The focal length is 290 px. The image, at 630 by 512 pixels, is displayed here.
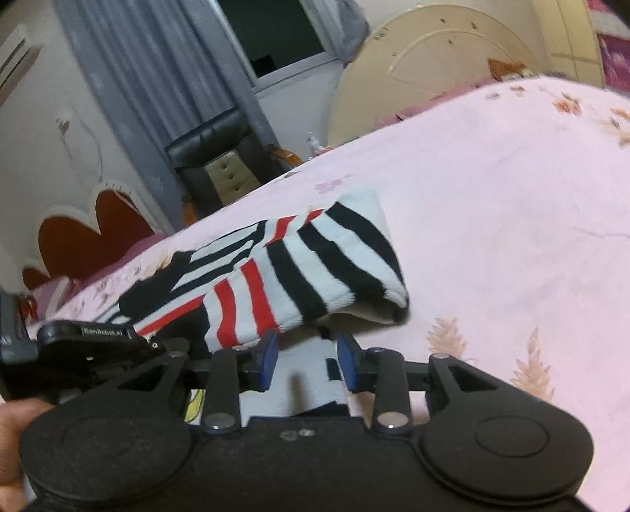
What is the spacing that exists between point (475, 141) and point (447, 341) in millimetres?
323

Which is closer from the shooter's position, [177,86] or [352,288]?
[352,288]

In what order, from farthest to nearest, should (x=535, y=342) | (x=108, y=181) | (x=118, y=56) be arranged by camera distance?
(x=108, y=181)
(x=118, y=56)
(x=535, y=342)

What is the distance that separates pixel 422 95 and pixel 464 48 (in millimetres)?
534

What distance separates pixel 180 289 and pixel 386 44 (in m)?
1.77

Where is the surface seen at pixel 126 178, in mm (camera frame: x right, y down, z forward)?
(-1118, -552, 1482)

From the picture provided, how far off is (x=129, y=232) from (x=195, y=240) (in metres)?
1.47

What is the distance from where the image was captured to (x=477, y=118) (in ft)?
1.29

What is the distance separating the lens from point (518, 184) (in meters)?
0.25

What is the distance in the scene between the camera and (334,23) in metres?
1.26

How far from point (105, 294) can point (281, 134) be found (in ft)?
4.63

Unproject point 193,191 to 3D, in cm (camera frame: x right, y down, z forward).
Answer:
(-57.4, -38.2, 134.1)

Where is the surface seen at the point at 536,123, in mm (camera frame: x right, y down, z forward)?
(359, -228, 313)

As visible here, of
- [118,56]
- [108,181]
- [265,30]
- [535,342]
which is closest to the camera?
[535,342]

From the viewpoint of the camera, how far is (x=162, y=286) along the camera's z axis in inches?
15.46

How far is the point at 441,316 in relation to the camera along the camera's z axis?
193mm

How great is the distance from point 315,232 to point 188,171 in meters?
1.26

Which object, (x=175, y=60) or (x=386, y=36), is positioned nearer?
(x=175, y=60)

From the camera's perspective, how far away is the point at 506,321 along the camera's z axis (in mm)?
163

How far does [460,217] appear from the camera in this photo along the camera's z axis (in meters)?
0.26

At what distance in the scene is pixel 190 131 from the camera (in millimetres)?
1296

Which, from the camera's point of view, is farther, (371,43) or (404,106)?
(404,106)

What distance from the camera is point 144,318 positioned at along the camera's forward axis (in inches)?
13.96
